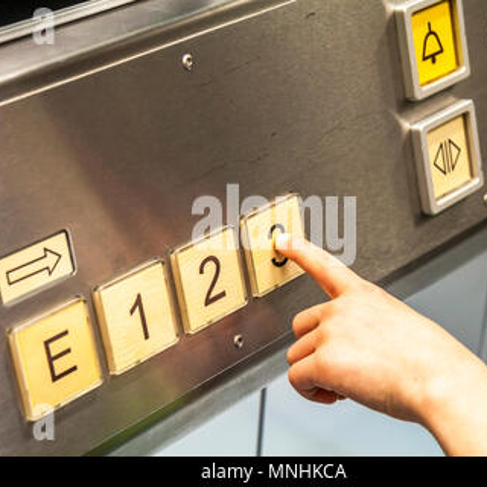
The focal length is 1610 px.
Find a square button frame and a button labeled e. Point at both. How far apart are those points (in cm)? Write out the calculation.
Square button frame: pixel (22, 367), depth ≈ 74.3 cm
Button labeled e: pixel (55, 359), depth ≈ 75.6 cm
Difference across the image ≈ 1.4 cm
Depth difference = 75.6 - 74.3 = 1.3 cm
Distance = sqrt(difference across the image^2 + depth difference^2) = sqrt(1.4^2 + 1.3^2) = 1.9 cm
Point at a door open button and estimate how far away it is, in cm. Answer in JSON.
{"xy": [448, 157], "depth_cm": 91.8}
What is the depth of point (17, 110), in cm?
72.4
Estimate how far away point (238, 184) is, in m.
0.818
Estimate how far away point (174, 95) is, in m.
0.780
